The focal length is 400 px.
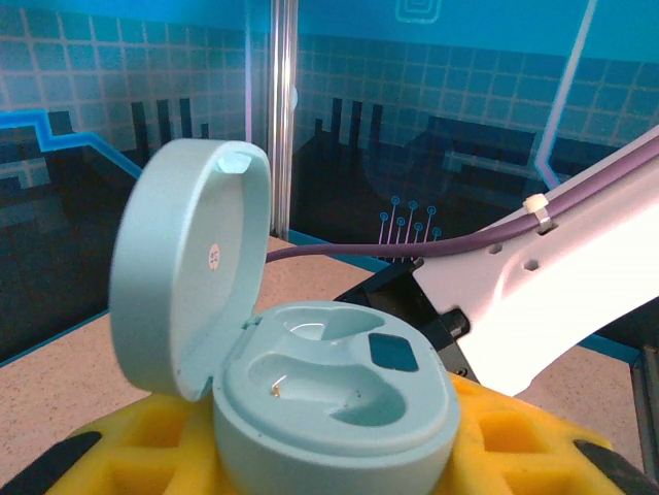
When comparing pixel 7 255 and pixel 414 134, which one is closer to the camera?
pixel 7 255

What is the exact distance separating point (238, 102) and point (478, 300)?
69.5 cm

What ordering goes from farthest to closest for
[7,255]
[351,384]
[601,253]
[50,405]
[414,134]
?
[414,134]
[7,255]
[50,405]
[601,253]
[351,384]

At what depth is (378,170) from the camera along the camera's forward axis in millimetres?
775

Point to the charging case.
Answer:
(330, 403)

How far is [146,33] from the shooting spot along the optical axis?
0.560 meters

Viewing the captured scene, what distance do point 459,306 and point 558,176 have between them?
564 mm

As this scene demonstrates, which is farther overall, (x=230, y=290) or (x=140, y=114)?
(x=140, y=114)

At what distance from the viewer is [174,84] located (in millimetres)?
621

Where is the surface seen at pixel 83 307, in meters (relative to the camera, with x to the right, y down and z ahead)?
(-0.372, 0.092, 0.602)

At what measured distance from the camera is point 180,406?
0.223ft

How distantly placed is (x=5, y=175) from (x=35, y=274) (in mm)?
136

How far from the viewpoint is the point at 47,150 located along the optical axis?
0.498m

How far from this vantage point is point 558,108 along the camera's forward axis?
0.586 m

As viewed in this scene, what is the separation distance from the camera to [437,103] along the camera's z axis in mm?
673

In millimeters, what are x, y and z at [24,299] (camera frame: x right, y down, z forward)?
(-404, 70, 525)

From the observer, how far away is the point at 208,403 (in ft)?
0.226

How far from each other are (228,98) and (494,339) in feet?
2.255
